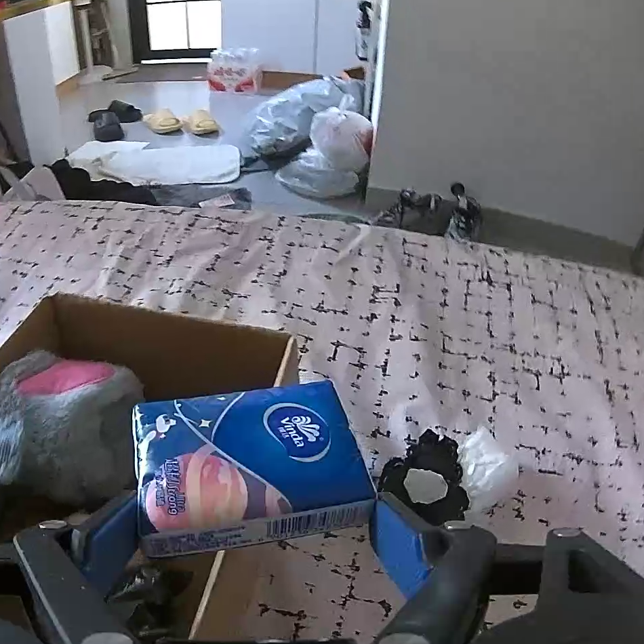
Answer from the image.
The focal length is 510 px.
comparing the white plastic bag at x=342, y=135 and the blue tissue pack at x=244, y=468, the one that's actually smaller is the blue tissue pack.
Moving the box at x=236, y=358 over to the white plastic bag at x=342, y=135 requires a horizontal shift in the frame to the right.
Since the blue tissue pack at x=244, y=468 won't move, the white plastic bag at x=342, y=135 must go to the left in the image to meet it.
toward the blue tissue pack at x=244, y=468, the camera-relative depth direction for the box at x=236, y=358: closer
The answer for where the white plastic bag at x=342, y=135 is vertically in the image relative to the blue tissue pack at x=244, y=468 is up.
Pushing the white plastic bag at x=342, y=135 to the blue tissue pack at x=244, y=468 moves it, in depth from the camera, closer
